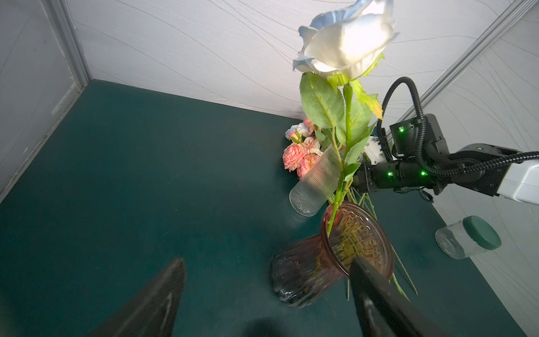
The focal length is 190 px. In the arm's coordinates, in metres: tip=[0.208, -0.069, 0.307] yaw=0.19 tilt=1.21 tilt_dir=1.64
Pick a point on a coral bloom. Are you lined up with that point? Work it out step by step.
Coral bloom: pixel (294, 152)
Where the gripper would land if it went straight down: (211, 320)
Error right in the picture ≈ 0.153 m
Error up in the picture ≈ 0.337 m
Picture right, in the arm's axes = (cos(yaw), sin(yaw)) = (cos(0.19), sin(0.19)) = (0.982, 0.189)
Picture up, in the arm's axes = (-sin(yaw), cos(yaw)) = (-0.189, 0.982)
Move = error right * picture right + error up * picture up = 0.153 * (0.982, 0.189) + 0.337 * (-0.189, 0.982) = (0.087, 0.360) m
Goal = tip + move = (0.208, -0.069) + (0.087, 0.360) = (0.295, 0.291) m
Distance to move = sqrt(0.087^2 + 0.360^2) = 0.370 m
Lined up (within 0.02 m)? 0.370 >= 0.02, so no
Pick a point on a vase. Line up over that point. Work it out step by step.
Vase: pixel (313, 262)
Where the gripper would land if it went straight down: (211, 320)
Error right in the picture ≈ 0.118 m
Error up in the picture ≈ 0.054 m
Picture right, in the arm's axes = (cos(yaw), sin(yaw)) = (cos(0.19), sin(0.19)) = (0.982, 0.189)
Picture up, in the arm's axes = (-sin(yaw), cos(yaw)) = (-0.189, 0.982)
Move = error right * picture right + error up * picture up = 0.118 * (0.982, 0.189) + 0.054 * (-0.189, 0.982) = (0.106, 0.075) m
Goal = tip + move = (0.208, -0.069) + (0.106, 0.075) = (0.314, 0.006) m
Distance to move = sqrt(0.106^2 + 0.075^2) = 0.130 m
Lined up before moving (within 0.02 m)? 0.130 >= 0.02, so no
